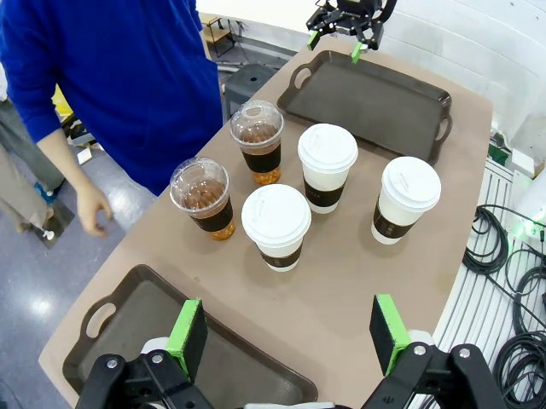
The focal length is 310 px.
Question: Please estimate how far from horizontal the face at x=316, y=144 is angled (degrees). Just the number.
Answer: 3

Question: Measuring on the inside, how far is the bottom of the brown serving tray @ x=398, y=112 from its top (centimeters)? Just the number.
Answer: 2

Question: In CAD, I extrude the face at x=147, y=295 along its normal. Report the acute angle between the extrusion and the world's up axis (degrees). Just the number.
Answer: 1

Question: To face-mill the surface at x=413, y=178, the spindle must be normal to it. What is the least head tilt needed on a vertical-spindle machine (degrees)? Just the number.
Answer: 2

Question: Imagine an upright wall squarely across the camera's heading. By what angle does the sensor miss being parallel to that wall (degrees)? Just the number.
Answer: 60

